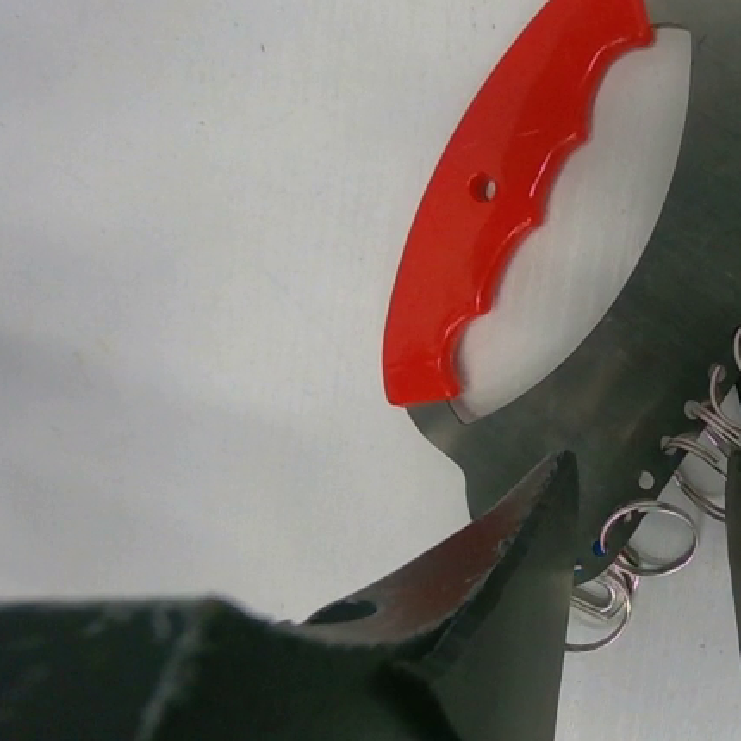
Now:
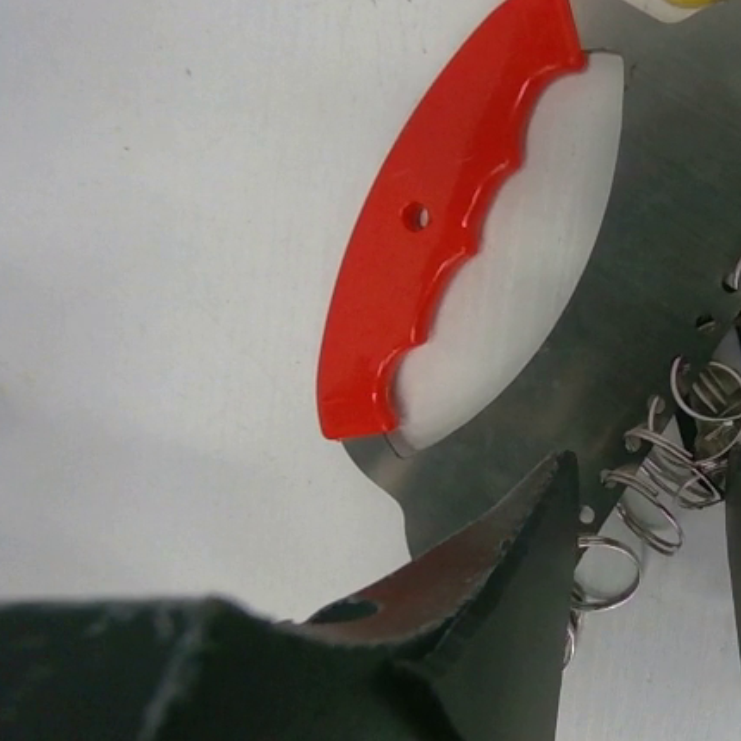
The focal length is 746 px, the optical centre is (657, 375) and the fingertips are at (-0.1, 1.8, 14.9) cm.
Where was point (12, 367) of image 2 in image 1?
[87, 334]
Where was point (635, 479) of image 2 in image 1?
[696, 445]
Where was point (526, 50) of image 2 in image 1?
[594, 25]
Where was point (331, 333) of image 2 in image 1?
[397, 302]
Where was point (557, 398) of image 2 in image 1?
[618, 367]
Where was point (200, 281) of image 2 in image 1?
[270, 251]
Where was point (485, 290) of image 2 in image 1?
[549, 260]
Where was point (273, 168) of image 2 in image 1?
[342, 141]
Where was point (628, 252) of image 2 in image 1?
[692, 224]
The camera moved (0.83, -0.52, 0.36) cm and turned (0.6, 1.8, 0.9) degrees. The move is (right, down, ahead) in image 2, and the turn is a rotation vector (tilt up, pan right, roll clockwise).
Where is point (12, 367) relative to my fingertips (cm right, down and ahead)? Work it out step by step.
In image 1: (87, 334)
Lens distortion: small
Without the rotation = (87, 334) rotated by (-0.6, -1.8, -0.9) degrees = (49, 350)
Parallax in x = 49 − 12 = 37 px
Pixels from centre = 49 − 657 = -608 px
Depth = (focal length × move right − pixels from centre × move ahead) / parallax = (746 × 0.83 − (-608) × 0.36) / 37 = (619.18 − (-218.88)) / 37 = 838.06 / 37 = 22.7 cm
Right of the camera ≈ -19.9 cm
Down from the camera ≈ -0.2 cm
Offset = (right, down, depth) − fingertips = (-19.9, -0.2, 22.7) − (-0.1, 1.8, 14.9) = (-19.8, -2.0, 7.8) cm
Between the fingers? no
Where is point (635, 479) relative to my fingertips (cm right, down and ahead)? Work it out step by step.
In image 1: (696, 445)
Lens distortion: small
Without the rotation = (696, 445) rotated by (-0.6, -1.8, -0.9) degrees = (674, 452)
Parallax in x = 674 − 635 = 39 px
Pixels from centre = 674 − 657 = 17 px
Depth = (focal length × move right − pixels from centre × move ahead) / parallax = (746 × 0.83 − 17 × 0.36) / 39 = (619.18 − 6.12) / 39 = 613.06 / 39 = 15.7 cm
Right of the camera = (x − centre x) × depth / focal length = (635 − 657) × 15.7 / 746 = -0.5 cm
Down from the camera = (y − centre y) × depth / focal length = (479 − 375) × 15.7 / 746 = 2.2 cm
Offset = (right, down, depth) − fingertips = (-0.5, 2.2, 15.7) − (-0.1, 1.8, 14.9) = (-0.4, 0.4, 0.8) cm
Between the fingers? yes
